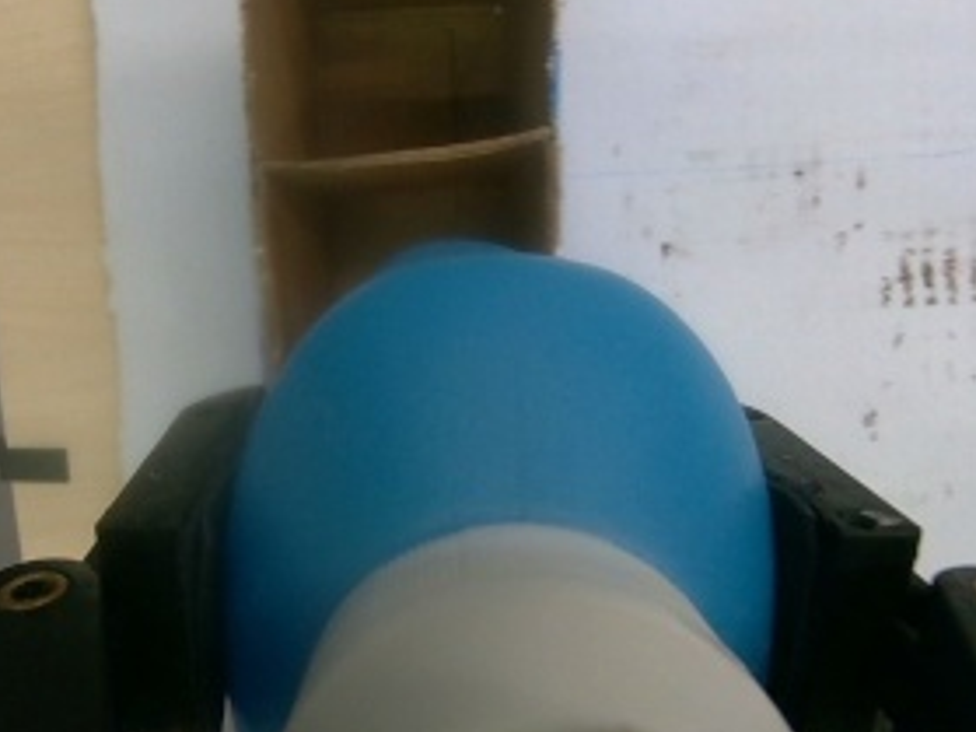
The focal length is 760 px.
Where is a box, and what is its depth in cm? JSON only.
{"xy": [397, 57], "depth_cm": 39.2}
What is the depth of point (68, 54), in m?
0.42
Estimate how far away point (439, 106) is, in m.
0.39
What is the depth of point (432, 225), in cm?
40.2
